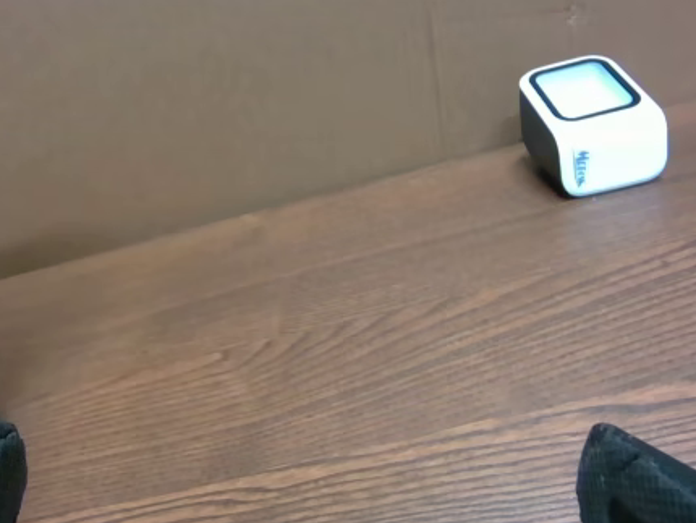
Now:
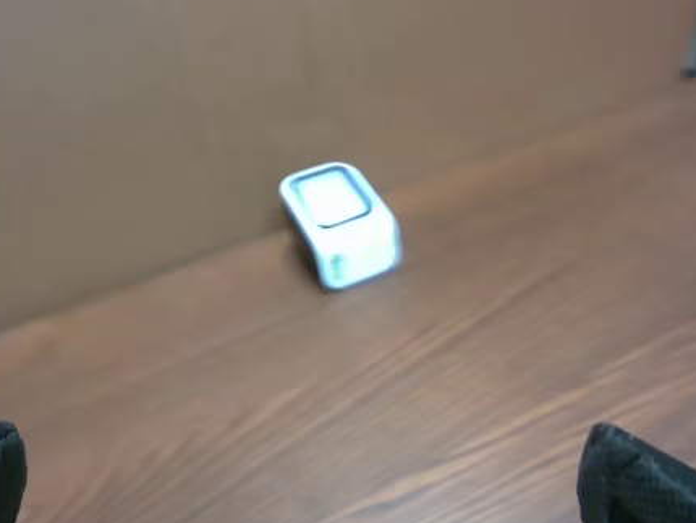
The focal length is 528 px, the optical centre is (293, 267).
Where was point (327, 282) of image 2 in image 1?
[568, 187]
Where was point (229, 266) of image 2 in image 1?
[445, 176]
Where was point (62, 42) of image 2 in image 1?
out of view
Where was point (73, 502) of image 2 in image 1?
[262, 353]
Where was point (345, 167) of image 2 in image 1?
[604, 60]
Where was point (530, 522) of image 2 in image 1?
out of view
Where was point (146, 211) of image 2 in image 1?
[365, 111]
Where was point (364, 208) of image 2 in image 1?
[626, 100]
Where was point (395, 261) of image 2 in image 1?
[662, 171]
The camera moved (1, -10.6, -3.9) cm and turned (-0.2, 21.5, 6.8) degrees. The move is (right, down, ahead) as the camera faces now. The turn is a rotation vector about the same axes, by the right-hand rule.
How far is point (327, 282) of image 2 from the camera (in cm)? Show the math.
Same point in image 1: (568, 187)
Lens distortion: small
Corrected for the turn = (568, 187) rotated by (0.2, -21.5, -6.8) degrees = (339, 176)
Shift in y = 176 - 282 = -106 px
Pixels from centre = 176 - 267 = -91 px
Depth = (focal length * move down - pixels from centre * move ahead) / shift = (528 * (-10.6) - (-91) * (-3.9)) / (-106) = (-5596.8 - 354.9) / (-106) = -5951.7 / (-106) = 56.1 cm
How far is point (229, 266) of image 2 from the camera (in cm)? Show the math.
Same point in image 1: (445, 176)
Lens distortion: small
Corrected for the turn = (445, 176) rotated by (0.2, -21.5, -6.8) degrees = (232, 172)
Shift in y = 172 - 266 = -94 px
Pixels from centre = 172 - 267 = -95 px
Depth = (focal length * move down - pixels from centre * move ahead) / shift = (528 * (-10.6) - (-95) * (-3.9)) / (-94) = (-5596.8 - 370.5) / (-94) = -5967.3 / (-94) = 63.5 cm
